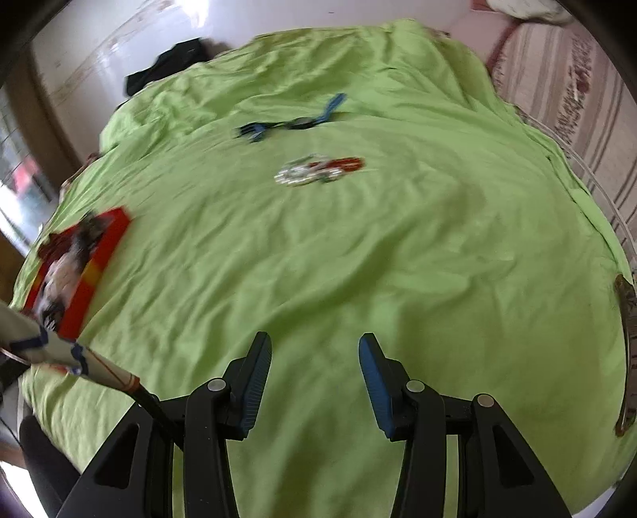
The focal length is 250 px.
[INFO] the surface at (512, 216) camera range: 186 millimeters
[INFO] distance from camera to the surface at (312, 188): 264 millimeters
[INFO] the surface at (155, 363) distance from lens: 162 millimeters
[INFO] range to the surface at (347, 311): 171 millimeters
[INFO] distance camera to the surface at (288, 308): 170 millimeters
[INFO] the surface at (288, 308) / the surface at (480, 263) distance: 160 millimeters
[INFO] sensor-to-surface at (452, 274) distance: 168 millimeters
